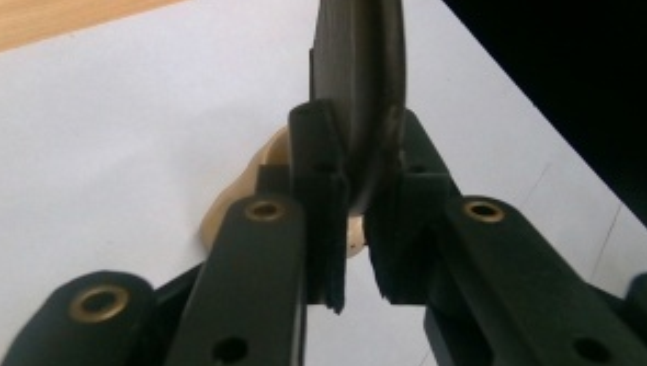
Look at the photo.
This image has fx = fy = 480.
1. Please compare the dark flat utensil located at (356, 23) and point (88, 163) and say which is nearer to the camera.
dark flat utensil located at (356, 23)
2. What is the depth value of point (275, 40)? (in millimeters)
376
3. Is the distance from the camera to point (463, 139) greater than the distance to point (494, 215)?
yes
